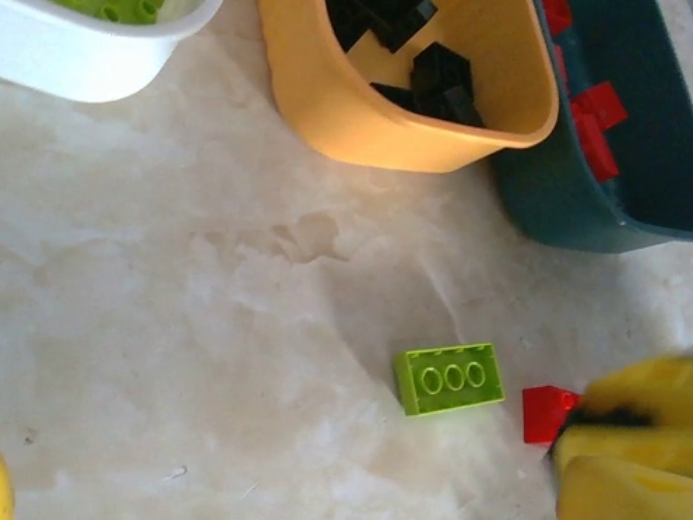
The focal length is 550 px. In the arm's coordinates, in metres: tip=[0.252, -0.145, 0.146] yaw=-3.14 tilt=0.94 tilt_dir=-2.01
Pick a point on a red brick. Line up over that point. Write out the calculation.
Red brick: at (548, 413)
Going straight down, the gripper lands at: (101, 483)
Gap right in the picture ~ 0.235 m
Gap up in the picture ~ 0.039 m
Picture right, in the arm's axes = (cos(yaw), sin(yaw)) = (cos(-3.14), sin(-3.14)) = (-1.000, -0.002)
Picture up, in the arm's axes = (-sin(yaw), cos(yaw)) = (0.002, -1.000)
Move = gap right * picture right + gap up * picture up = 0.235 * (-1.000, -0.002) + 0.039 * (0.002, -1.000) = (-0.235, -0.039) m
Goal = tip + move = (0.252, -0.145) + (-0.235, -0.039) = (0.017, -0.184) m
Length of the move = sqrt((-0.235)**2 + (-0.039)**2) = 0.238 m
Already lined up (within 0.02 m)? 0.238 >= 0.02, so no
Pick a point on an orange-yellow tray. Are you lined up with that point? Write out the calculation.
Orange-yellow tray: at (373, 115)
Going straight down, the gripper lands at: (101, 483)
Gap right in the picture ~ 0.085 m
Gap up in the picture ~ 0.154 m
Picture right, in the arm's axes = (cos(yaw), sin(yaw)) = (cos(-3.14), sin(-3.14)) = (-1.000, -0.002)
Picture up, in the arm's axes = (-sin(yaw), cos(yaw)) = (0.002, -1.000)
Move = gap right * picture right + gap up * picture up = 0.085 * (-1.000, -0.002) + 0.154 * (0.002, -1.000) = (-0.085, -0.154) m
Goal = tip + move = (0.252, -0.145) + (-0.085, -0.154) = (0.167, -0.299) m
Length of the move = sqrt((-0.085)**2 + (-0.154)**2) = 0.176 m
Lined up (within 0.02 m)? 0.176 >= 0.02, so no
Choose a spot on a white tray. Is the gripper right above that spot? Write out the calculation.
White tray: at (53, 59)
Going straight down, the gripper lands at: (101, 483)
Gap right in the picture ~ -0.044 m
Gap up in the picture ~ 0.145 m
Picture right, in the arm's axes = (cos(yaw), sin(yaw)) = (cos(-3.14), sin(-3.14)) = (-1.000, -0.002)
Picture up, in the arm's axes = (-sin(yaw), cos(yaw)) = (0.002, -1.000)
Move = gap right * picture right + gap up * picture up = -0.044 * (-1.000, -0.002) + 0.145 * (0.002, -1.000) = (0.044, -0.145) m
Goal = tip + move = (0.252, -0.145) + (0.044, -0.145) = (0.296, -0.290) m
Length of the move = sqrt(0.044**2 + (-0.145)**2) = 0.152 m
Lined up (within 0.02 m)? 0.152 >= 0.02, so no
